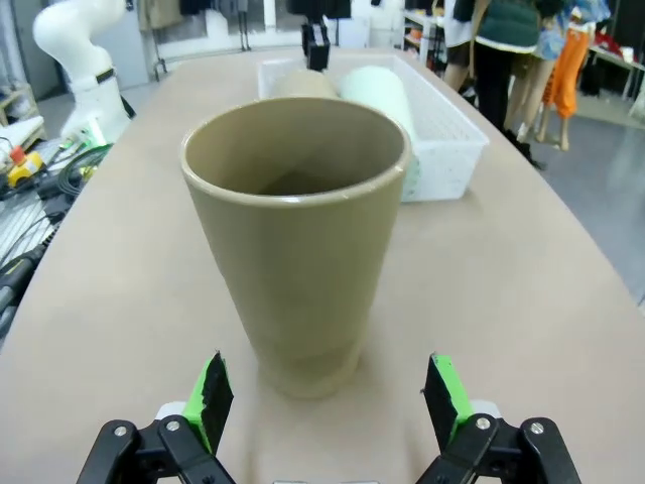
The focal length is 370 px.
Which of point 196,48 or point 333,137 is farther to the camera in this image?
point 196,48

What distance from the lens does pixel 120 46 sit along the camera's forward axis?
9.726ft

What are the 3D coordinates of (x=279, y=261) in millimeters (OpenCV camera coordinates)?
(-15, 2, 120)

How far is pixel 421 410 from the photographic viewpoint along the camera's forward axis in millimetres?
211

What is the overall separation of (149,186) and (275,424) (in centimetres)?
31.5

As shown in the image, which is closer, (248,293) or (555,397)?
(248,293)

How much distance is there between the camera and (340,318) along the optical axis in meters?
0.152

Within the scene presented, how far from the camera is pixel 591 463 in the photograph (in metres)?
0.170

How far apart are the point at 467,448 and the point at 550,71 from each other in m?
2.296

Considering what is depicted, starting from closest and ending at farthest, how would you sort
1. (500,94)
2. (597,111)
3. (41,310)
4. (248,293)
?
(248,293) → (41,310) → (500,94) → (597,111)

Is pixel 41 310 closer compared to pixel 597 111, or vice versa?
pixel 41 310

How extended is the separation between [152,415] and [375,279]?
0.171 meters

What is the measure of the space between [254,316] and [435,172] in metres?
0.250

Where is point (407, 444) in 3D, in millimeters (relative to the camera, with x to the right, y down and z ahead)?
(50, 113, 197)

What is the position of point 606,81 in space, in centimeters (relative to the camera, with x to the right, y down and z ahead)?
(388.4, -242.2, 353.4)

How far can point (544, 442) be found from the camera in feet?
0.246

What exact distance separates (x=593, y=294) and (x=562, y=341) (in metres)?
0.074

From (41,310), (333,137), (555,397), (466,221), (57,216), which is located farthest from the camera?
(57,216)

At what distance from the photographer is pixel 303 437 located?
7.90 inches

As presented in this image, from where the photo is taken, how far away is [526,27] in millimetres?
1315

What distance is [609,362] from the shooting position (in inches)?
8.77

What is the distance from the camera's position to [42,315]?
0.256 meters

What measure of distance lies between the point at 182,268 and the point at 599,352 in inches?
14.08
